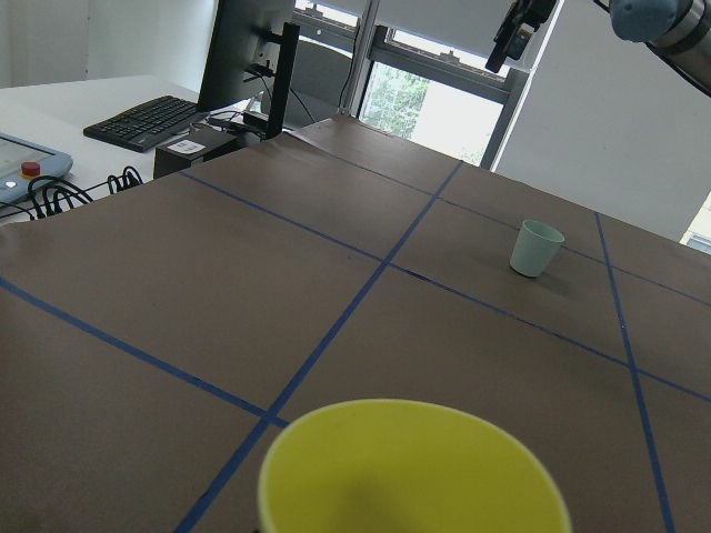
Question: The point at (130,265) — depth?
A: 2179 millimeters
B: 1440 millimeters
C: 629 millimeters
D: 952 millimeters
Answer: C

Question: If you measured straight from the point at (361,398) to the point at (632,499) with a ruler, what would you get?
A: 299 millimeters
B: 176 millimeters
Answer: A

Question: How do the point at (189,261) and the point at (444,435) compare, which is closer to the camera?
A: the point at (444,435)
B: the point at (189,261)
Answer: A

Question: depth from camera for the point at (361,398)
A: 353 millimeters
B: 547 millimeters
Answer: B

